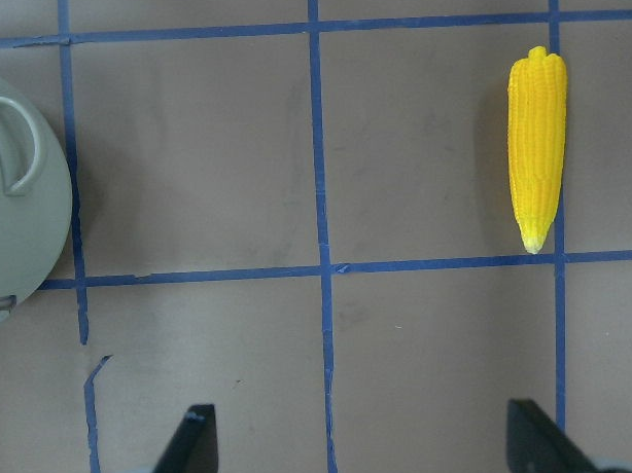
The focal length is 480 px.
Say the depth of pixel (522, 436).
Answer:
13.3 centimeters
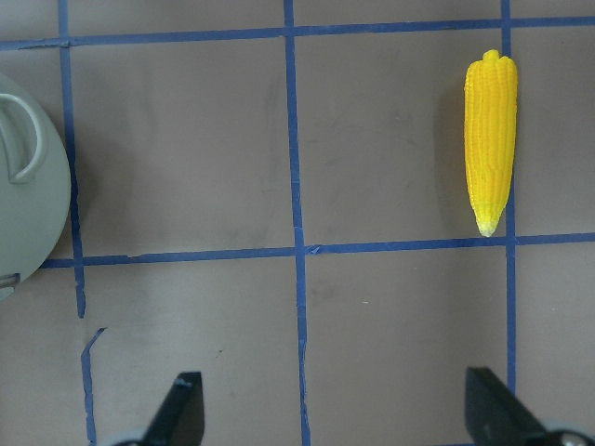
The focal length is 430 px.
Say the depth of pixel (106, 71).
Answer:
45.9 centimeters
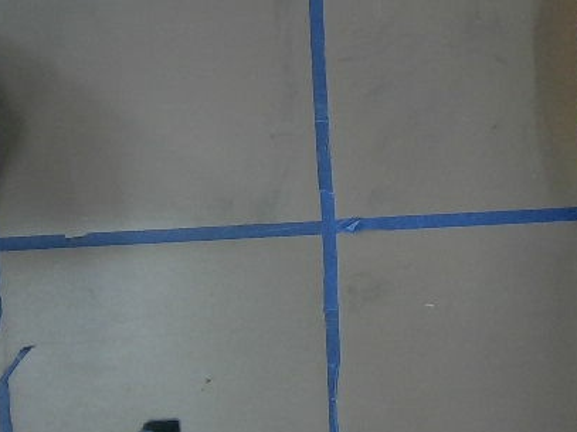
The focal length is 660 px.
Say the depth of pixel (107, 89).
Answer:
47.0 centimeters
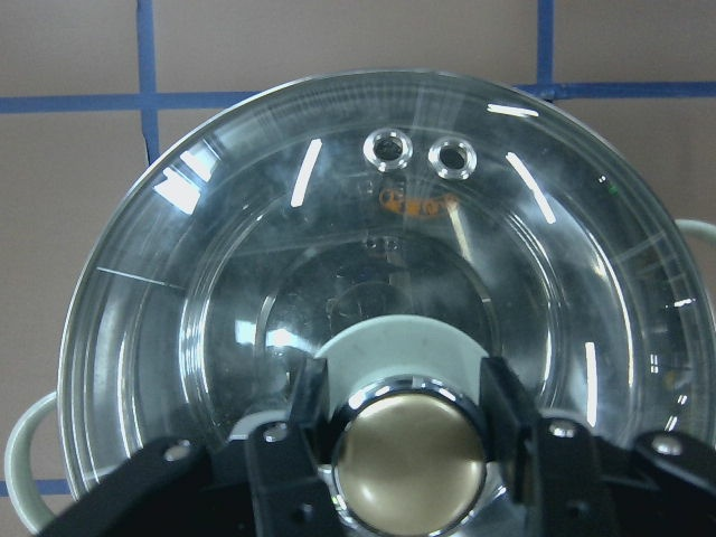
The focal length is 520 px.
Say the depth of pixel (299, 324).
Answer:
20.0 centimeters
